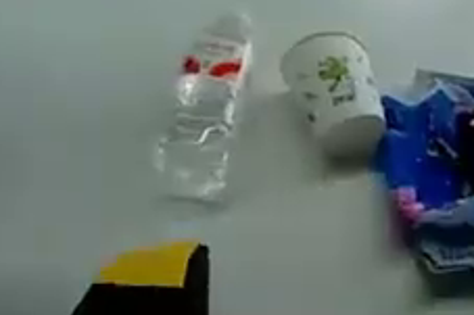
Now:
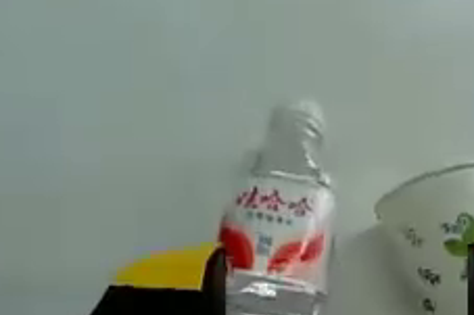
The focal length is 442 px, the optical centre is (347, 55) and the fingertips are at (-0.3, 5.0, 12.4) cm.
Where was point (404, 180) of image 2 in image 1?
[295, 43]
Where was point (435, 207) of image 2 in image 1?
[314, 55]
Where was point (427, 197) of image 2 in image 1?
[309, 51]
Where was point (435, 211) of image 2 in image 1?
[314, 57]
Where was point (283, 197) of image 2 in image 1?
[220, 44]
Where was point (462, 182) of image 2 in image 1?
[331, 42]
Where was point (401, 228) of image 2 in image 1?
[296, 75]
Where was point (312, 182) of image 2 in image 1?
[239, 41]
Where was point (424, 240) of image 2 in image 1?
[308, 75]
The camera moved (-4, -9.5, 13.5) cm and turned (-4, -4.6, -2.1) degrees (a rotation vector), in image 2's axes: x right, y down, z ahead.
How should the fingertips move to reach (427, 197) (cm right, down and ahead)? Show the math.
Same point in image 1: (309, 51)
Lens distortion: small
Without the rotation = (309, 51) rotated by (4, 4.6, 2.1) degrees = (345, 19)
Parallax in y = 19 − 197 = -178 px
Pixels from centre = 19 − 55 = -36 px
Depth = (focal length × move down − pixels from centre × move ahead) / parallax = (442 × (-9.5) − (-36) × 13.5) / (-178) = (-4199 − (-486)) / (-178) = -3713 / (-178) = 20.9 cm
Right of the camera ≈ 3.9 cm
Down from the camera ≈ 7.0 cm
Offset = (right, down, depth) − fingertips = (3.9, 7.0, 20.9) − (-0.3, 5.0, 12.4) = (4.2, 2.0, 8.5) cm
Between the fingers? no
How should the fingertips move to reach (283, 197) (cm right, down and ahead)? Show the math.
Same point in image 1: (220, 44)
Lens distortion: small
Without the rotation = (220, 44) rotated by (4, 4.6, 2.1) degrees = (258, 10)
Parallax in y = 10 − 197 = -187 px
Pixels from centre = 10 − 55 = -45 px
Depth = (focal length × move down − pixels from centre × move ahead) / parallax = (442 × (-9.5) − (-45) × 13.5) / (-187) = (-4199 − (-607.5)) / (-187) = -3591.5 / (-187) = 19.2 cm
Right of the camera ≈ -2.9 cm
Down from the camera ≈ 6.4 cm
Offset = (right, down, depth) − fingertips = (-2.9, 6.4, 19.2) − (-0.3, 5.0, 12.4) = (-2.6, 1.4, 6.8) cm
Between the fingers? no
